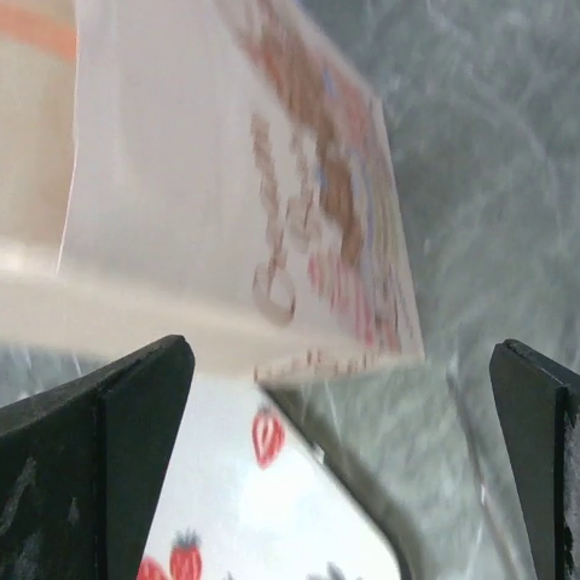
Relative to my fingers, the tall cream paper bag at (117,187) is on my left.
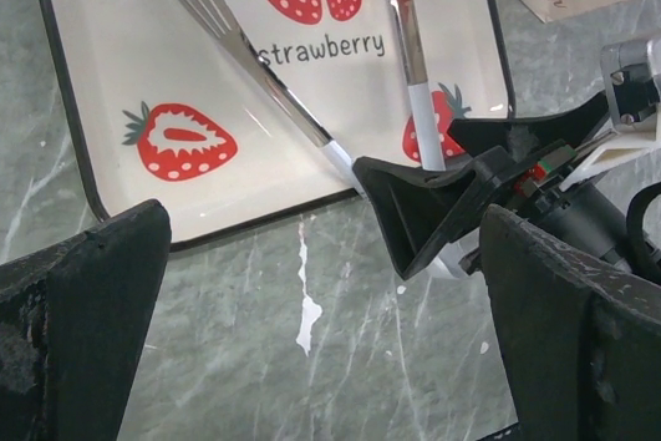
Relative to my fingers, the tray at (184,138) is on my left.
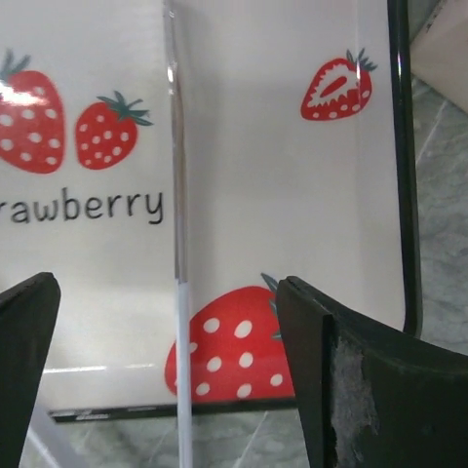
Relative to my fingers, the strawberry tray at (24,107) is on my left.
